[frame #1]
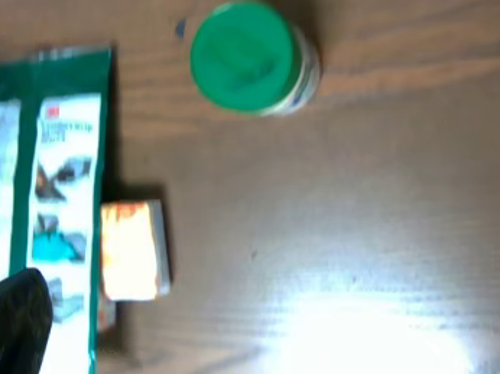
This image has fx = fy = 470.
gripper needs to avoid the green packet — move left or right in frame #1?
right
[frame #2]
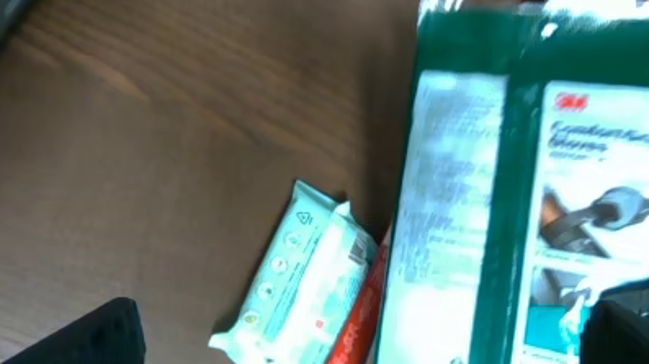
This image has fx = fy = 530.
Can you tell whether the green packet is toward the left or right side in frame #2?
right
